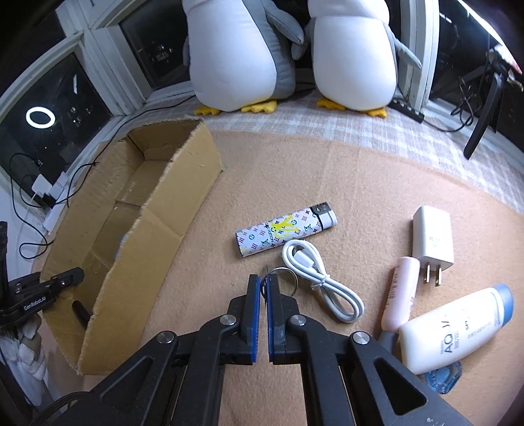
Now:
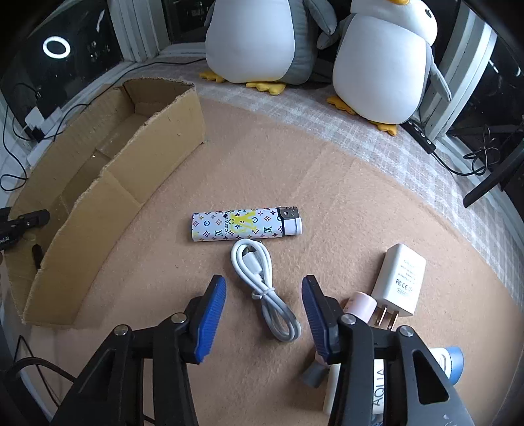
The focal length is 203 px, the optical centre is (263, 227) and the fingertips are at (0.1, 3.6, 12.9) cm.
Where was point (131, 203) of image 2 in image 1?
[172, 238]
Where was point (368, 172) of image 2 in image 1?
[375, 156]
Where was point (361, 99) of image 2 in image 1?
[346, 93]
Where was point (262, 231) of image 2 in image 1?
[303, 230]
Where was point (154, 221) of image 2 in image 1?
[198, 250]
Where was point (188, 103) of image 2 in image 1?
[202, 136]
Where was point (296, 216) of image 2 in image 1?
[329, 209]
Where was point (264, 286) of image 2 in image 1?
[320, 275]
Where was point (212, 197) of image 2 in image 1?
[247, 215]
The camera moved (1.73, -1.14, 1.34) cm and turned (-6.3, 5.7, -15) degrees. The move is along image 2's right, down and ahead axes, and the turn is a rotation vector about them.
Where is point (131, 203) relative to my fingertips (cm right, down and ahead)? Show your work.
In image 1: (172, 238)
Lens distortion: too large to triangulate
Depth by eye ≈ 14.1 cm
Right of the camera ≈ -10.9 cm
Down from the camera ≈ -2.0 cm
Offset = (right, down, depth) - fingertips = (-10.9, -2.0, 14.1) - (0.1, 3.6, 12.9) = (-11.0, -5.6, 1.2) cm
Would closing now pinch that exact spot? no
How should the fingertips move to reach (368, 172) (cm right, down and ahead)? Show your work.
In image 1: (375, 156)
Lens distortion: too large to triangulate
Depth by eye ≈ 17.9 cm
Right of the camera ≈ 10.7 cm
Down from the camera ≈ -5.5 cm
Offset = (right, down, depth) - fingertips = (10.7, -5.5, 17.9) - (0.1, 3.6, 12.9) = (10.6, -9.1, 5.0) cm
Would closing now pinch that exact spot? no
